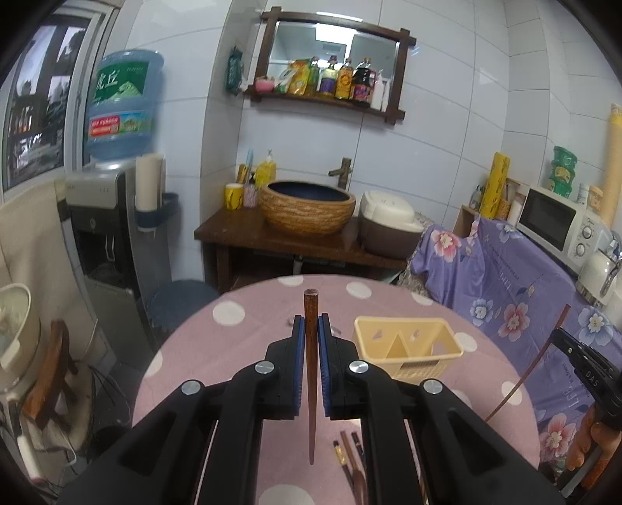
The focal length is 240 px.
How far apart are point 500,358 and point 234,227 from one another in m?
0.957

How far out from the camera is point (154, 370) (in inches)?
12.10

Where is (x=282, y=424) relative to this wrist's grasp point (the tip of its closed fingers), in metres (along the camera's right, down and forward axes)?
(-0.042, 0.201, 0.153)

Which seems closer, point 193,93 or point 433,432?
point 433,432

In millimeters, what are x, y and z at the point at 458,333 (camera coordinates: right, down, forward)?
(375, 186, 505)

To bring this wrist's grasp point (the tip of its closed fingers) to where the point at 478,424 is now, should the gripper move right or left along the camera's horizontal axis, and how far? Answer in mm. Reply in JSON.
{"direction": "right", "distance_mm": 46}

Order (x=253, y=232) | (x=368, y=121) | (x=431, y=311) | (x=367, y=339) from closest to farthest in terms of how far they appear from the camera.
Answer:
(x=367, y=339), (x=431, y=311), (x=253, y=232), (x=368, y=121)

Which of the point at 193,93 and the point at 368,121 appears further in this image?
the point at 368,121

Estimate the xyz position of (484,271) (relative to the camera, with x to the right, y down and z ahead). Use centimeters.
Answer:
(77.7, 4.8, 86.9)

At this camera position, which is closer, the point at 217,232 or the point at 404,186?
the point at 217,232

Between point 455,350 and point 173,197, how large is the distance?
0.891m

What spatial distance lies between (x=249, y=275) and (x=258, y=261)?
12.5cm

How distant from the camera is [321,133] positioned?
1.048m

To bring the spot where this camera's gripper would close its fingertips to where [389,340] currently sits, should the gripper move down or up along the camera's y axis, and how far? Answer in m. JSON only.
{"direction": "down", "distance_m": 0.076}

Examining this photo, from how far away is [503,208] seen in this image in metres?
0.931

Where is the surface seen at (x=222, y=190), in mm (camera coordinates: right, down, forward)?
(-408, -320, 1008)

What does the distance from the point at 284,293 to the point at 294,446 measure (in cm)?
36.2

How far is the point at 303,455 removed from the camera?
0.243 metres

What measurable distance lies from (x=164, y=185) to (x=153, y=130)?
0.771 feet

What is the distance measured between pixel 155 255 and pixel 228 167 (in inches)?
20.79

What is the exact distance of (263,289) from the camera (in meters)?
0.568

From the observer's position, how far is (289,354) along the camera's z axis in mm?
83

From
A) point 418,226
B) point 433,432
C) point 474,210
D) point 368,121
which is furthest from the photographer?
point 474,210

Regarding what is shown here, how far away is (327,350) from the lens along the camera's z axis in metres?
0.086

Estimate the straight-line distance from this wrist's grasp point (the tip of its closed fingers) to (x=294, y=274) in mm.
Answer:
988

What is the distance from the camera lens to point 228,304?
0.496 m

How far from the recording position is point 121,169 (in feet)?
1.654
